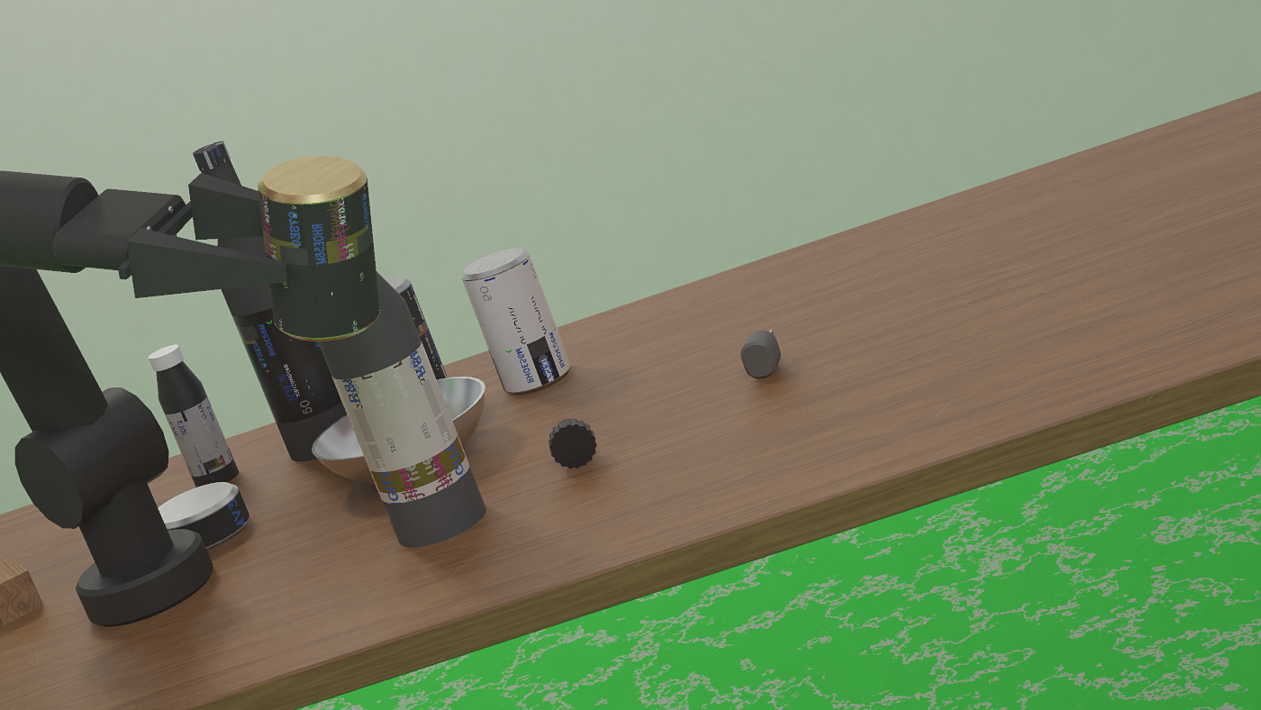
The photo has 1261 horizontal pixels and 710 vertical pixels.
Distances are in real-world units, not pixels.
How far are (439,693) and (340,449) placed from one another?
1.48m

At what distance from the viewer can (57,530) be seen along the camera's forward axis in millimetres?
2299

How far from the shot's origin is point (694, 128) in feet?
13.81

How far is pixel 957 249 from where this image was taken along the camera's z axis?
2169mm

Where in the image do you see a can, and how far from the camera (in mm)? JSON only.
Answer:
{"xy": [516, 321], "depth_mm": 2172}

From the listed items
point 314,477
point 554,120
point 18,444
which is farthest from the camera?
point 554,120

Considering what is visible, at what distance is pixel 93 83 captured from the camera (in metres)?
4.35

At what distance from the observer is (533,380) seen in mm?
2189

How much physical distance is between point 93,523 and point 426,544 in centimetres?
28.6

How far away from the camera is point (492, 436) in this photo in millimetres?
2119

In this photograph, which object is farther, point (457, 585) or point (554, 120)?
point (554, 120)

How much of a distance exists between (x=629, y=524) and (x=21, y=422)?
9.966 ft

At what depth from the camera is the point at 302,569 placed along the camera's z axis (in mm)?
1963

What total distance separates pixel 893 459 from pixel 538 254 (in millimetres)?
2618

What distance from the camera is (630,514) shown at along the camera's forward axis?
183.1 cm

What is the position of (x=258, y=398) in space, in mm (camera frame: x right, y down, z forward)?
(-699, 82, 4522)

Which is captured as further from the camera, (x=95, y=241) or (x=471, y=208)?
(x=471, y=208)

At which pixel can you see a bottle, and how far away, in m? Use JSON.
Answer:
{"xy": [404, 426], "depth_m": 1.885}

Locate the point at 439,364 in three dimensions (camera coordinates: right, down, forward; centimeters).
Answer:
(-17.9, 0.9, 225.2)
